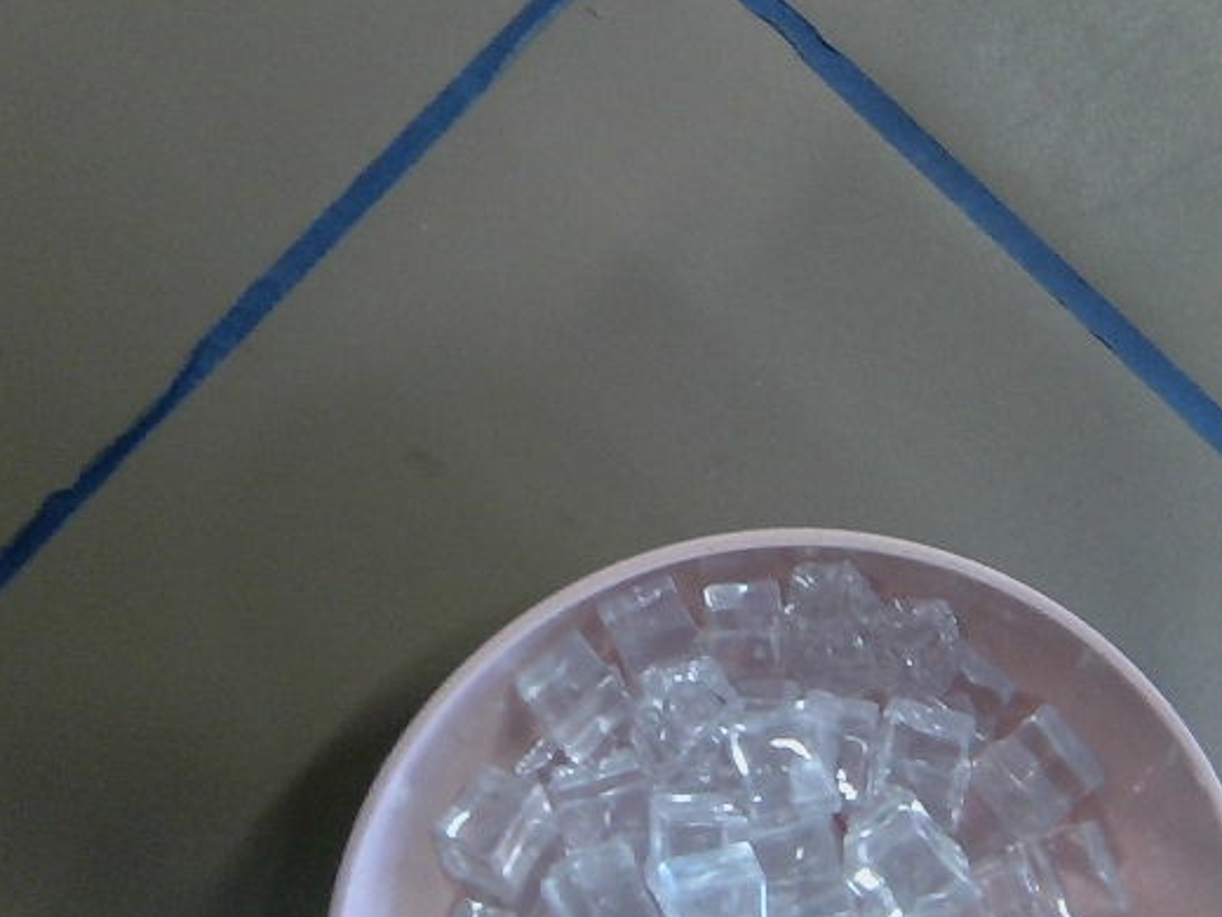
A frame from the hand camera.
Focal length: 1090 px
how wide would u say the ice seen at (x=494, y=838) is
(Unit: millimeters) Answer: Close to 27 millimeters.
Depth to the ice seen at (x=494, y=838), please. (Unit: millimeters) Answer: Roughly 280 millimeters from the viewpoint.
